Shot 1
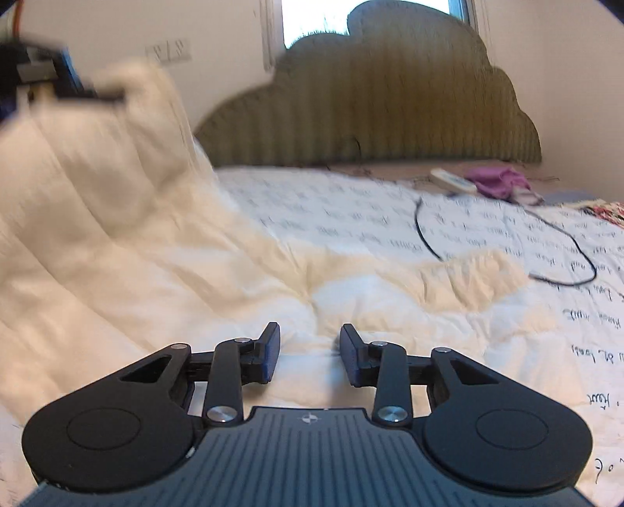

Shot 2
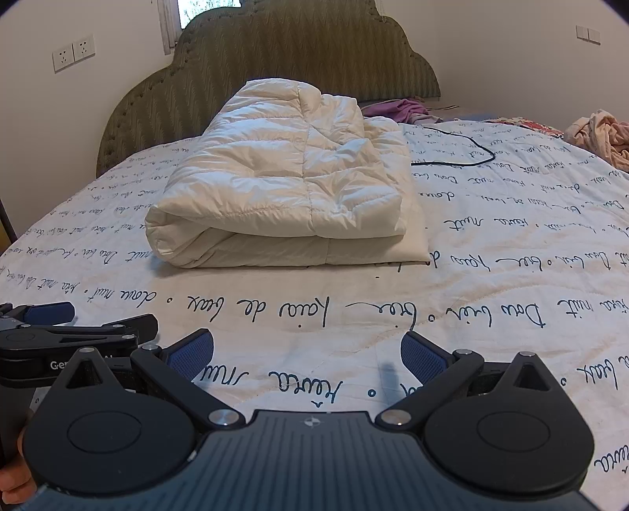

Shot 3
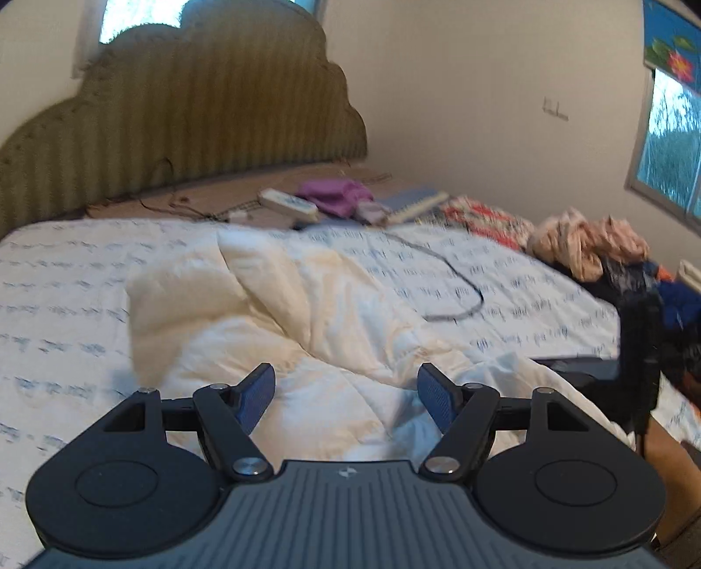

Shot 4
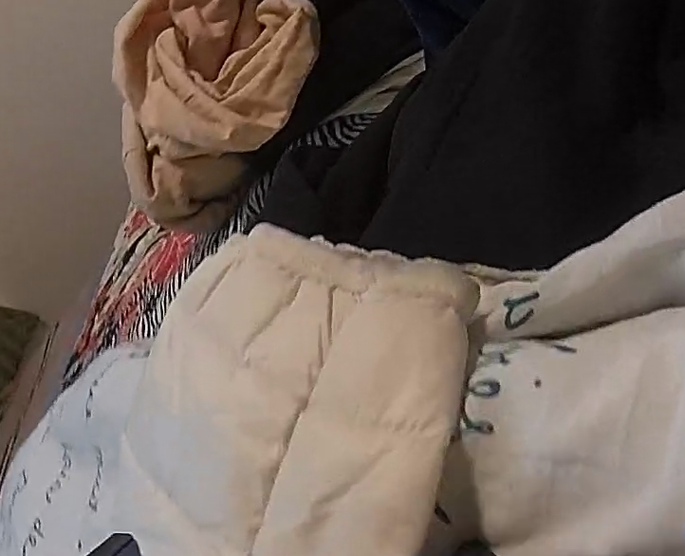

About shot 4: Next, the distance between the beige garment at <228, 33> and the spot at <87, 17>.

1.218 metres.

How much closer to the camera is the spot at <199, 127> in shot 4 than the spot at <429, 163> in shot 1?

0.683 metres.

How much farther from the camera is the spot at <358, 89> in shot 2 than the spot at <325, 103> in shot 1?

0.338 metres.

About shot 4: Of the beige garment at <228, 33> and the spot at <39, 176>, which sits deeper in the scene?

The spot at <39, 176>.

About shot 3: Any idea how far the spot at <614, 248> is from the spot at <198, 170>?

1.403 metres.

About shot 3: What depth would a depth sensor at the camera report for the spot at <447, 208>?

1.170 metres.

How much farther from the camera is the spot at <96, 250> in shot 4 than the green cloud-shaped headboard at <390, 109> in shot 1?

0.801 metres.

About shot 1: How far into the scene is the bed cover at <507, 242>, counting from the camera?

0.423 metres.

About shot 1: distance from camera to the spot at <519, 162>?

1.411 metres.

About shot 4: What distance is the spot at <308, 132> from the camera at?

0.532 metres.

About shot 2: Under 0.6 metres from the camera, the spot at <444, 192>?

Yes.

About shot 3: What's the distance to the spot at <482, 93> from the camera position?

1.614 metres.

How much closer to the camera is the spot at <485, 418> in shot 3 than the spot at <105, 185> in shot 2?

0.489 metres.

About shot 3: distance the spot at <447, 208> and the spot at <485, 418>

1.196 metres.

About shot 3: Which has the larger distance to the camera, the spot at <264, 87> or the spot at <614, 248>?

The spot at <264, 87>.

